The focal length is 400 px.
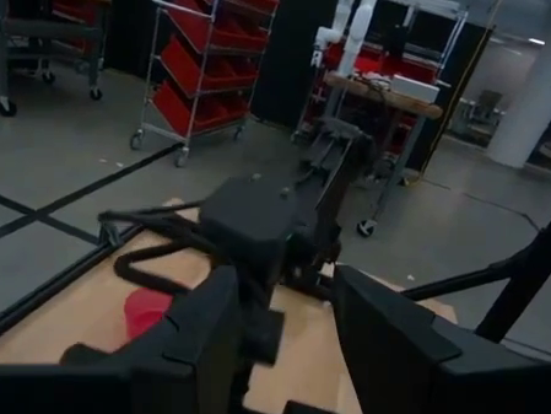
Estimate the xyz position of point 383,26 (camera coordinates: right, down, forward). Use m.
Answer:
(1.081, -1.815, 4.075)

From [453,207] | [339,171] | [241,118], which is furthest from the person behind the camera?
[453,207]

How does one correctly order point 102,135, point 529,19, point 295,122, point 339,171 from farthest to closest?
point 529,19 → point 295,122 → point 102,135 → point 339,171

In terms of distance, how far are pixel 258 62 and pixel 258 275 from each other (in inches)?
142.34

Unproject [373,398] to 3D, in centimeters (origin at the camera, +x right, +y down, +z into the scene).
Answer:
(2.0, 3.9, 8.1)

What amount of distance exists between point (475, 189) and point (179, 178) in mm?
3428

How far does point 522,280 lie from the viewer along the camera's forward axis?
0.712 meters

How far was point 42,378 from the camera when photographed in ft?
0.109

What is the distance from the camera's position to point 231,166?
3.278 metres

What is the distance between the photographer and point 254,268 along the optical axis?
0.261m

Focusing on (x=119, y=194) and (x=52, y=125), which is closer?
(x=119, y=194)

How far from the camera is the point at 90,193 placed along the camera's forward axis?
2.315 meters

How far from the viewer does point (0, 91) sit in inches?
112.67

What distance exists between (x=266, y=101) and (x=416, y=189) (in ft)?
6.038

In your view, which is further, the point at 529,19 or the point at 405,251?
the point at 529,19

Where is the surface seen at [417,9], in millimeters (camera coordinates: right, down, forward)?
(1395, -1944, 4001)

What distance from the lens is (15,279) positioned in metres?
1.562

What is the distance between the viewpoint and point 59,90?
12.273ft

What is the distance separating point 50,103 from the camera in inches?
132.37

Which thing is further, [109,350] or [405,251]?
[405,251]

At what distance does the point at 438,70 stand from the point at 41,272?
3.737 meters

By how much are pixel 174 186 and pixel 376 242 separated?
1455 mm

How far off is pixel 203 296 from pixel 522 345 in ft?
8.901
